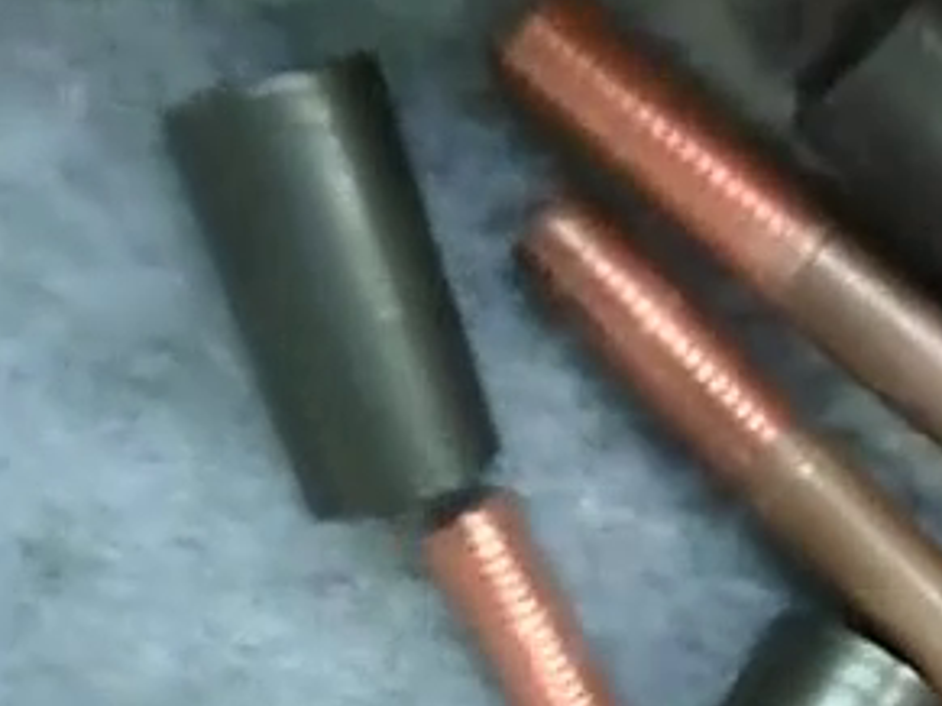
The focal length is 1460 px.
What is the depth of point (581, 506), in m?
0.130
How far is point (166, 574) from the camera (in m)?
0.133
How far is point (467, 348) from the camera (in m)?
0.118
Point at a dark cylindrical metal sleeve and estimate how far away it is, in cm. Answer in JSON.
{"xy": [292, 163], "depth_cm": 10.6}
